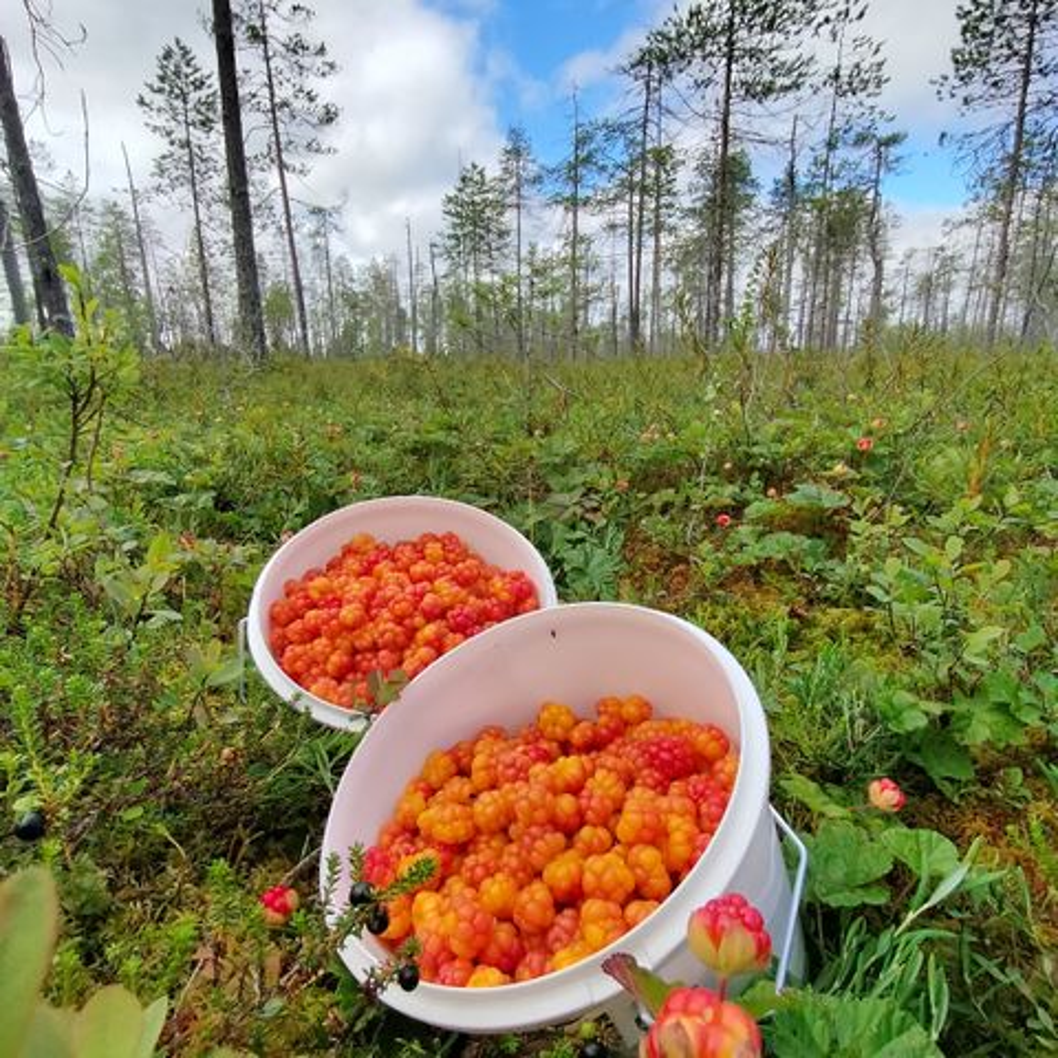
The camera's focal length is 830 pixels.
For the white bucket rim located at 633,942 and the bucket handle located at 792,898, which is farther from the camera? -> The bucket handle
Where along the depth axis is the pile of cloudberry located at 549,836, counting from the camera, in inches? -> 18.0 in
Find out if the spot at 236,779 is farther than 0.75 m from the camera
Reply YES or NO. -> NO
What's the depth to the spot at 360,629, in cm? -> 66.8 cm
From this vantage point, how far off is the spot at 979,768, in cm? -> 54.5 cm
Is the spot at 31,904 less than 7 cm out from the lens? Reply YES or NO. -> NO
